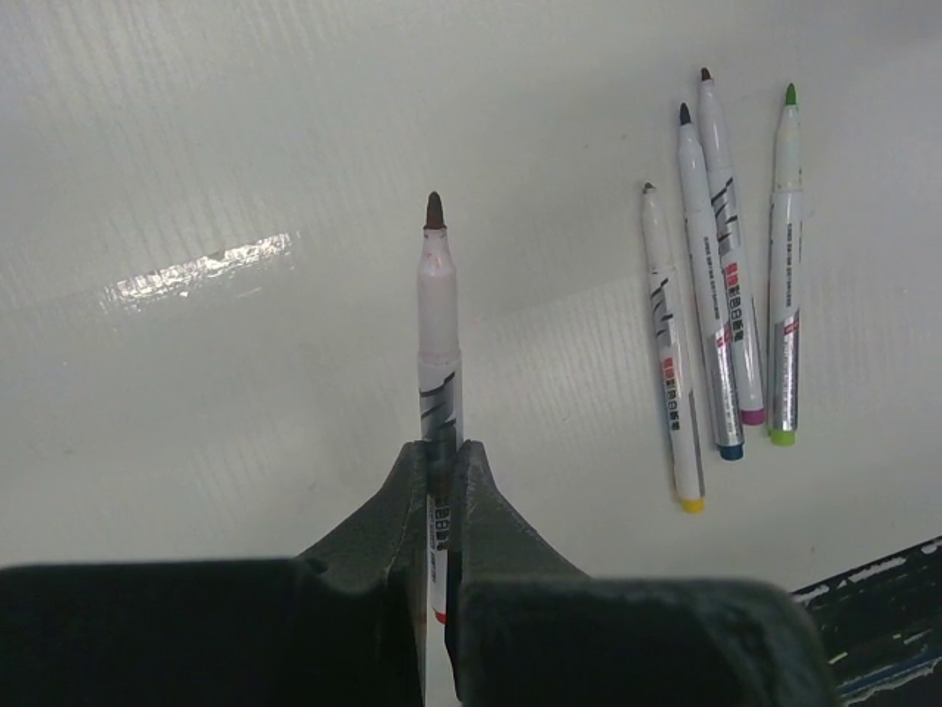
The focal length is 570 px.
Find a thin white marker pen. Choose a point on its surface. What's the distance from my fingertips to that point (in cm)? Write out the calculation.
Where the fingertips would meet: at (446, 455), depth ≈ 14.8 cm
Thin white marker pen: at (663, 276), depth ≈ 20.4 cm
Forward = object depth - fingertip depth = 20.4 - 14.8 = 5.6 cm
Right of the fingertips ≈ 7.4 cm
Down from the fingertips ≈ -5.4 cm
Distance = √(forward² + right² + down²) = √(5.6² + 7.4² + (-5.4)²) = 10.7 cm
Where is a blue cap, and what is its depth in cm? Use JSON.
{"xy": [730, 452], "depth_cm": 22.6}
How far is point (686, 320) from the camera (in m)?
0.21
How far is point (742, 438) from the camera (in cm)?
22.5
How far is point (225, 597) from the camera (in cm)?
3.3
